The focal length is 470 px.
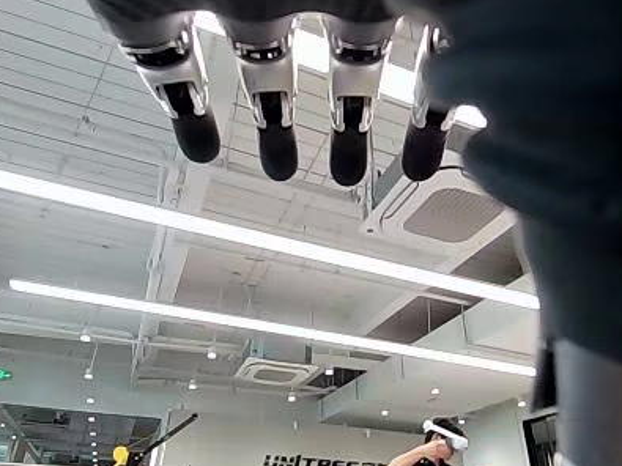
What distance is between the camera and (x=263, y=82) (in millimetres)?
136

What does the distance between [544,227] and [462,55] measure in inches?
0.79

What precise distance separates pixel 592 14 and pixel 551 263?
2.5 cm

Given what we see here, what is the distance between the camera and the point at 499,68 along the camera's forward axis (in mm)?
46

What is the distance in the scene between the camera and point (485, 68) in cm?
4.8

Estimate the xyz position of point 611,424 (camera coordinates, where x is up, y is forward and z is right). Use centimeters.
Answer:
(-2.4, 5.7, 3.7)

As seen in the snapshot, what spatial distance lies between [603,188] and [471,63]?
18 mm

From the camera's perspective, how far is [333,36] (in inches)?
4.20

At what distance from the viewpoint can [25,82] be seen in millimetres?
2650

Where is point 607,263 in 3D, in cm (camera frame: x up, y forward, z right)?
(-0.3, 4.8, 3.1)

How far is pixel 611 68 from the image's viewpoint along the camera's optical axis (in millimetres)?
41

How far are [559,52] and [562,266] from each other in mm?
22

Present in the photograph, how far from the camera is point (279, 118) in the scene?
0.647 feet

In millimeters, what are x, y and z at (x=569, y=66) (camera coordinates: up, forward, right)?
(15, 42, 23)

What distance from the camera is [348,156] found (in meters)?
0.204

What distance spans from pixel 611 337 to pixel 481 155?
0.025 m

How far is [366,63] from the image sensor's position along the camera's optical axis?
118 mm
